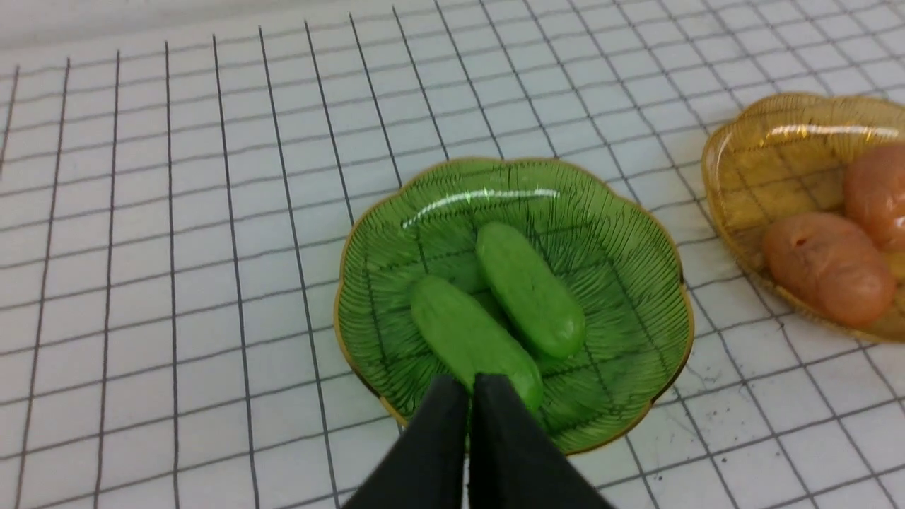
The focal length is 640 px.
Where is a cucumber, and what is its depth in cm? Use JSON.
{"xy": [545, 312], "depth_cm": 42.1}
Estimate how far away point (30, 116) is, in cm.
59.3
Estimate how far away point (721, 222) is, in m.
0.499
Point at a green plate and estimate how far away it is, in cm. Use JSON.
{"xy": [604, 244], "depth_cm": 50.2}
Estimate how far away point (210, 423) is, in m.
0.425
